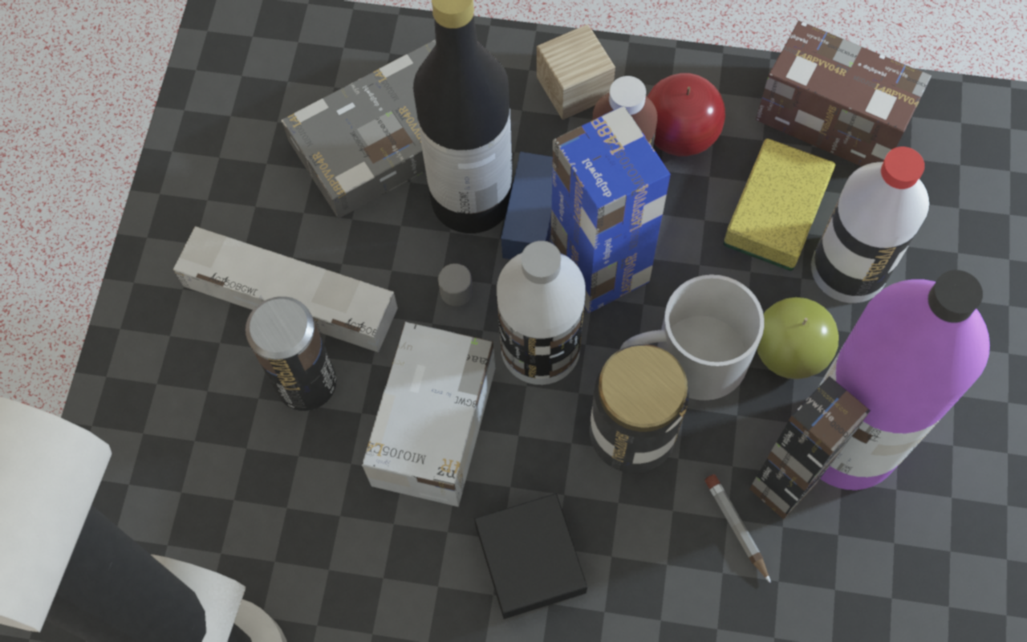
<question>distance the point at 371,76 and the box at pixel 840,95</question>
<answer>0.427 metres</answer>
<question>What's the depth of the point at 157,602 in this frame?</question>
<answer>0.731 metres</answer>
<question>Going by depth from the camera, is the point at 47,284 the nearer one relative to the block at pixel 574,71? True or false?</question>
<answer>false</answer>
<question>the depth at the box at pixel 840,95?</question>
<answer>1.140 metres</answer>
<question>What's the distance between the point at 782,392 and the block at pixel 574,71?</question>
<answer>0.346 metres</answer>
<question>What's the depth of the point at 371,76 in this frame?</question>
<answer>1.202 metres</answer>
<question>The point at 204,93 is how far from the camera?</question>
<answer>1.244 metres</answer>
